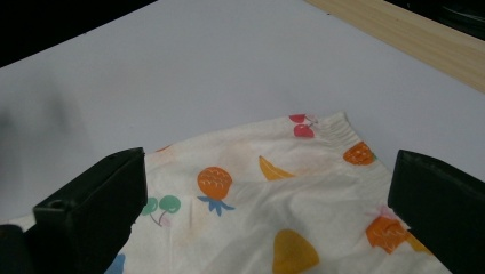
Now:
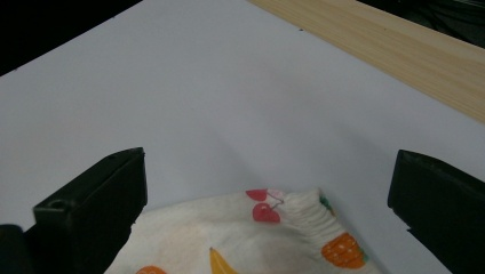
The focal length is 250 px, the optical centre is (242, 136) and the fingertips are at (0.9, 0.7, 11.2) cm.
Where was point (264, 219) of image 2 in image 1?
[302, 135]
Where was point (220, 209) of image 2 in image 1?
[268, 128]
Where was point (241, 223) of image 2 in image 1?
[284, 138]
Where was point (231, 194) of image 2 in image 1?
[277, 118]
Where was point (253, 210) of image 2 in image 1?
[294, 129]
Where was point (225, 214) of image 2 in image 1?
[273, 131]
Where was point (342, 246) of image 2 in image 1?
[359, 151]
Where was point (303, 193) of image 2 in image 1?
[332, 114]
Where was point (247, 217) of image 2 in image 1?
[289, 133]
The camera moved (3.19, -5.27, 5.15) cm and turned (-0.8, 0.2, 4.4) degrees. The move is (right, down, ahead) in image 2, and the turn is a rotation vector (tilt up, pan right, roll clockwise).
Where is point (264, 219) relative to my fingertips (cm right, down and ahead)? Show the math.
Match in image 1: (302, 135)
Lens distortion: small
With the camera's turn undone = (302, 135) rotated by (0.8, -0.2, -4.4) degrees = (301, 127)
Shift in y = 127 − 219 = -92 px
Pixels from centre = 127 − 136 = -9 px
Depth = (focal length × move down − pixels from centre × move ahead) ÷ shift = (250 × (-5.27) − (-9) × 5.15) ÷ (-92) = (-1317.5 − (-46.35)) ÷ (-92) = -1271.15 ÷ (-92) = 13.8 cm
Right of the camera = (x − centre x) × depth ÷ focal length = (264 − 242) × 13.8 ÷ 250 = 1.2 cm
Down from the camera = (y − centre y) × depth ÷ focal length = (219 − 136) × 13.8 ÷ 250 = 4.6 cm
From the fingertips = (right, down, depth) − fingertips = (1.2, 4.6, 13.8) − (0.9, 0.7, 11.2) = (0.3, 3.9, 2.6) cm
Is that point where the fingertips would close? no
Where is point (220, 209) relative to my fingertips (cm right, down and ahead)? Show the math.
Match in image 1: (268, 128)
Lens distortion: small
With the camera's turn undone = (268, 128) rotated by (0.8, -0.2, -4.4) degrees = (266, 123)
Shift in y = 123 − 209 = -86 px
Pixels from centre = 123 − 136 = -13 px
Depth = (focal length × move down − pixels from centre × move ahead) ÷ shift = (250 × (-5.27) − (-13) × 5.15) ÷ (-86) = (-1317.5 − (-66.95)) ÷ (-86) = -1250.55 ÷ (-86) = 14.5 cm
Right of the camera = (x − centre x) × depth ÷ focal length = (220 − 242) × 14.5 ÷ 250 = -1.3 cm
Down from the camera = (y − centre y) × depth ÷ focal length = (209 − 136) × 14.5 ÷ 250 = 4.2 cm
From the fingertips = (right, down, depth) − fingertips = (-1.3, 4.2, 14.5) − (0.9, 0.7, 11.2) = (-2.2, 3.5, 3.3) cm
Is that point where the fingertips would close? no
